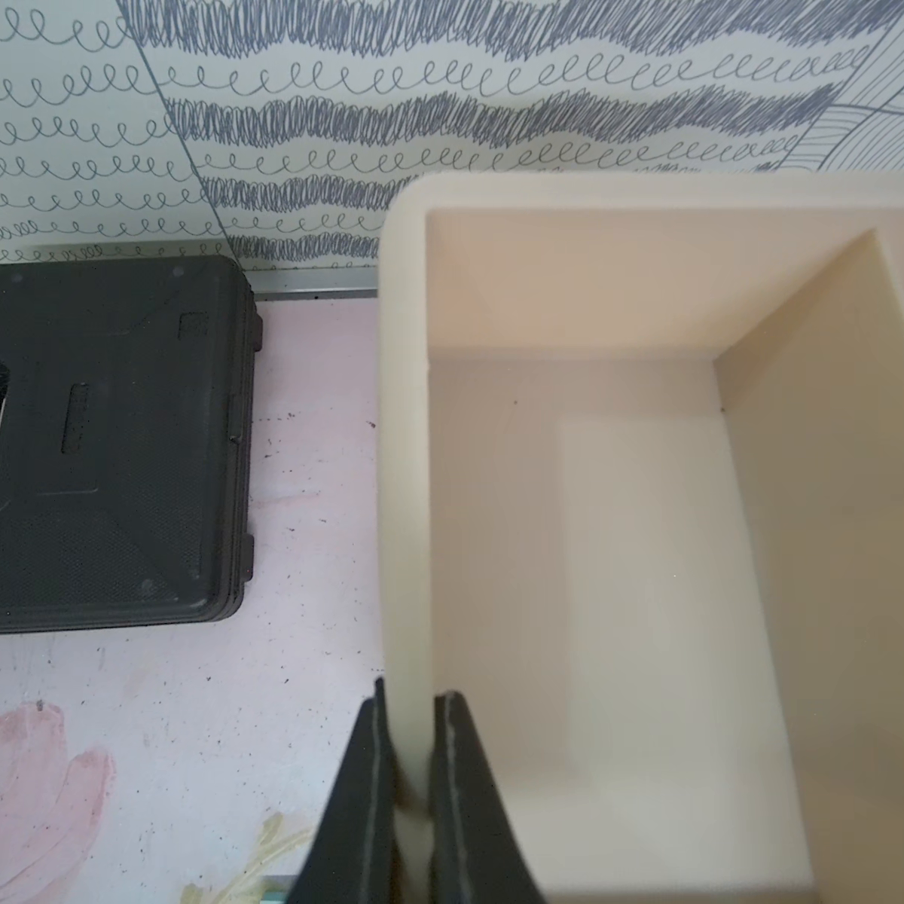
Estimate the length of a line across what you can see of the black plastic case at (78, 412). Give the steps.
Physical size ≈ 22.5 cm
Edge pixels: (69, 628), (85, 262)
Size in pixels = √((85 - 69)² + (628 - 262)²) = 366 px
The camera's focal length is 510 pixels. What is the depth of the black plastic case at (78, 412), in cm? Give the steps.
Distance from the camera = focal length × physical size / size in pixels = 510 × 22.5 / 366 = 31.4 cm
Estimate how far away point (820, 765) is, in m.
0.137
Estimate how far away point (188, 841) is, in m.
0.304
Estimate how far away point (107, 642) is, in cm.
33.8
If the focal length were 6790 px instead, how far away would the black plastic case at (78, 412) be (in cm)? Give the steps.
Distance from the camera = focal length × physical size / size in pixels = 6790 × 22.5 / 366 = 417.4 cm
